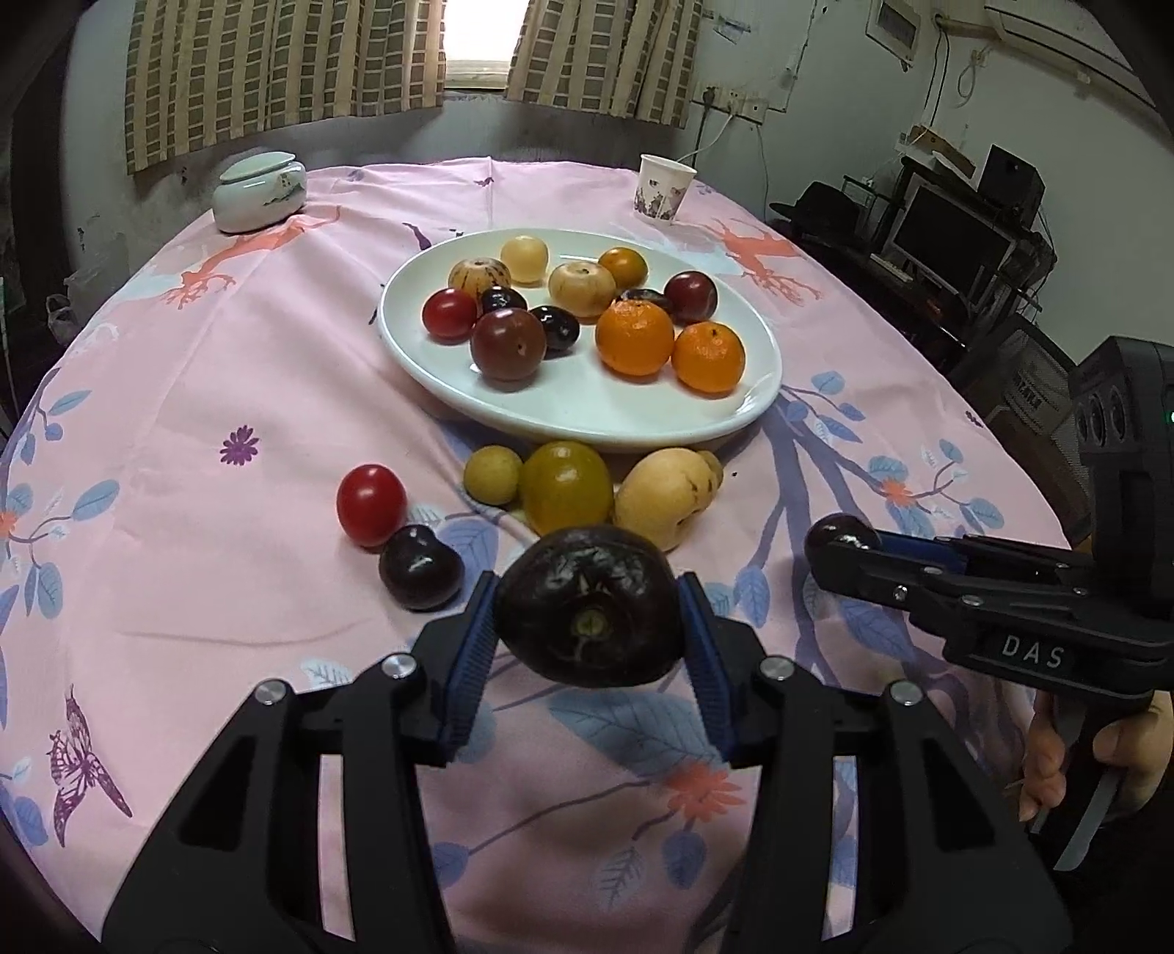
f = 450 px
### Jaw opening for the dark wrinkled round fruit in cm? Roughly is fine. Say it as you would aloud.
five centimetres

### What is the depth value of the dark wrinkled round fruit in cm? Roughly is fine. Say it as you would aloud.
ten centimetres

